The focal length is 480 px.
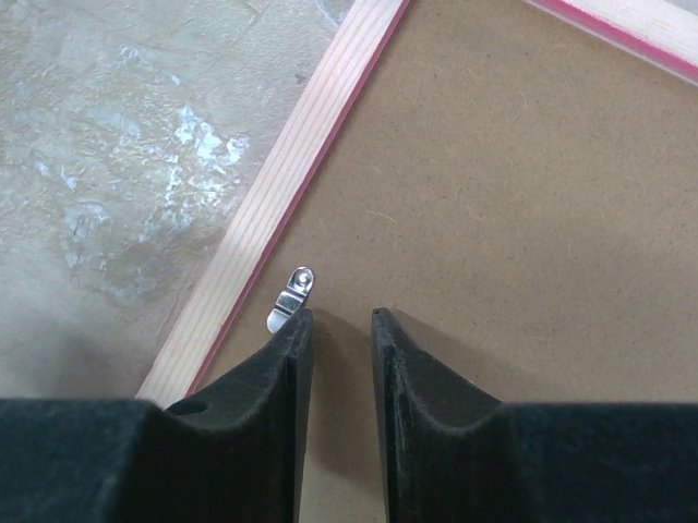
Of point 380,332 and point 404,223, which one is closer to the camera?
point 380,332

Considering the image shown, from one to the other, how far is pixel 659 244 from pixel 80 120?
0.671 feet

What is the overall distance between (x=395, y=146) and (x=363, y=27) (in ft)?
0.127

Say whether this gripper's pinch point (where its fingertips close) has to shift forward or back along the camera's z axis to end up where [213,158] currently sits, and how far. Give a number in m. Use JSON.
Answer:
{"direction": "forward", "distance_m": 0.021}

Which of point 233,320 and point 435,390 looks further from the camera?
point 233,320

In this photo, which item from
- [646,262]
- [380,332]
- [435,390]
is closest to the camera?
[435,390]

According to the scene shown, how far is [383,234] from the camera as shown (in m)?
0.155

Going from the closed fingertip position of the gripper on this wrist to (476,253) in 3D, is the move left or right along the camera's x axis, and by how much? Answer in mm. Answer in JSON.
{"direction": "right", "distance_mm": 43}

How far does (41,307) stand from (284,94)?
0.118m

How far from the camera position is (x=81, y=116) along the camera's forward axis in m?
0.175

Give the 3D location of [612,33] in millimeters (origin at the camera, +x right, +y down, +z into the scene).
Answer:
(83, -72, 149)

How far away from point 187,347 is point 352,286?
58mm

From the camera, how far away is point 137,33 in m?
0.174

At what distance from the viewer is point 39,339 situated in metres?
0.172

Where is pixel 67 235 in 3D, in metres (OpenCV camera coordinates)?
(-0.104, -0.009, 0.173)

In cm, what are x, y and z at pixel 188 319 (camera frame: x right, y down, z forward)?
(-5.3, 1.9, 15.4)

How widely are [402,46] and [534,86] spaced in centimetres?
4.5

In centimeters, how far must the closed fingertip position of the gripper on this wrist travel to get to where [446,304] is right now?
3.4

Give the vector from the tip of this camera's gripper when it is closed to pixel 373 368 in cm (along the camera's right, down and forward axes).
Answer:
(1.0, 1.7, 0.2)

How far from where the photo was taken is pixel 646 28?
0.145 metres

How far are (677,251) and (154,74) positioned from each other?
0.617ft

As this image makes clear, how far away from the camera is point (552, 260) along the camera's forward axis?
15.1cm

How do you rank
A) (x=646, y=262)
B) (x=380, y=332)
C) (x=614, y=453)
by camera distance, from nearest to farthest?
(x=614, y=453) < (x=380, y=332) < (x=646, y=262)

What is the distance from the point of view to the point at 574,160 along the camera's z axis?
5.95 inches

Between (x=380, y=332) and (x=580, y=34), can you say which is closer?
(x=380, y=332)

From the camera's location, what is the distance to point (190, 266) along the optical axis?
169 mm

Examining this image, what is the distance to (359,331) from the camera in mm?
156
